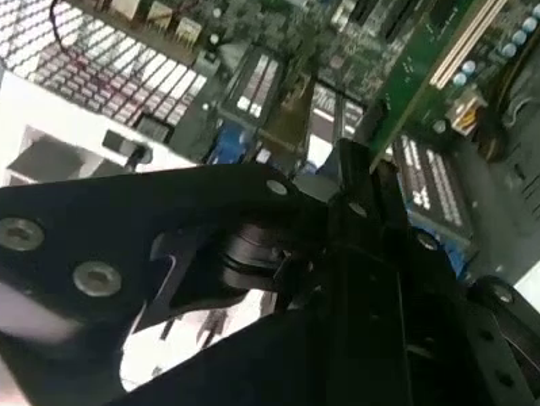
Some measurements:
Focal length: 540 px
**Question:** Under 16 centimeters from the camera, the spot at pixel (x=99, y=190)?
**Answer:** Yes

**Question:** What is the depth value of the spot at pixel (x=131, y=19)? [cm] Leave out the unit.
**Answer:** 31.1

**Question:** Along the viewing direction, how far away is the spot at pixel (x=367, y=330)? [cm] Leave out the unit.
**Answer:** 8.0

